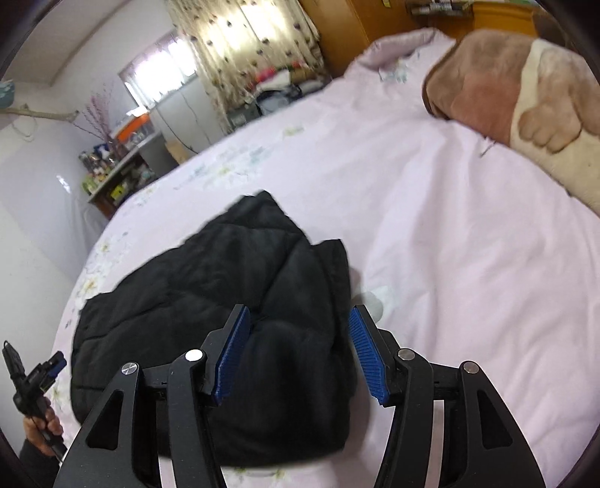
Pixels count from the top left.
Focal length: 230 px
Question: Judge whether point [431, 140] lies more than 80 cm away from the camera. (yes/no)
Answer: no

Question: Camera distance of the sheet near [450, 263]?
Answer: The sheet near [450, 263] sits about 20.6 cm away.

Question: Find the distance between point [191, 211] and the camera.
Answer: Close to 53.7 cm.

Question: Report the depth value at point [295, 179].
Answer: I'd say 42.7 cm.

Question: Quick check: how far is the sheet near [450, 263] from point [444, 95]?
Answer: It comes to 42.2 cm.

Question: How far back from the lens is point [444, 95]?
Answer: Its depth is about 34.9 cm.

